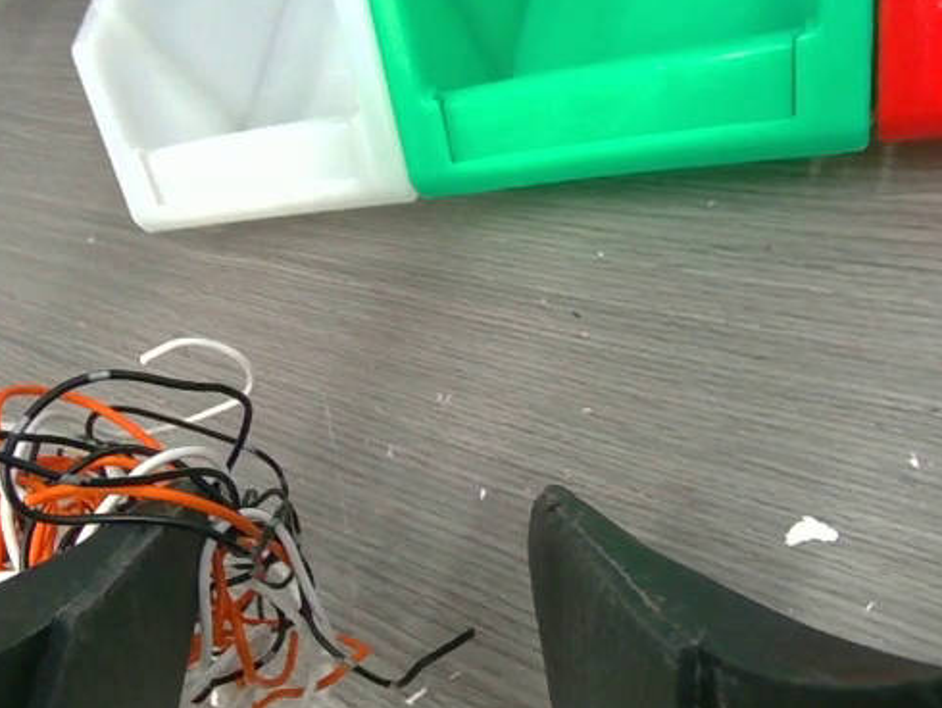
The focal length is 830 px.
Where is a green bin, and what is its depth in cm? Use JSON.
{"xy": [529, 25], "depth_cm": 28.9}
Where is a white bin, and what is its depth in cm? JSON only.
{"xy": [229, 45], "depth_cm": 33.8}
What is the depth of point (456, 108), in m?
0.232
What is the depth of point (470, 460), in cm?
24.1
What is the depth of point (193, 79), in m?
0.321
